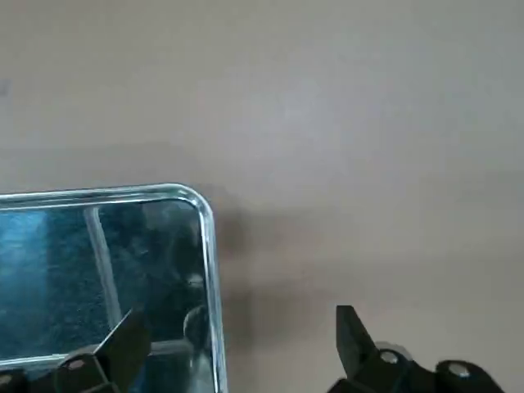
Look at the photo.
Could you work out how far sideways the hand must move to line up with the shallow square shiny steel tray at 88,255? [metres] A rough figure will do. 0.12 to the left
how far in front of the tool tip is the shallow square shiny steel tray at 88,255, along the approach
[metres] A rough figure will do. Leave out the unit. 0.07
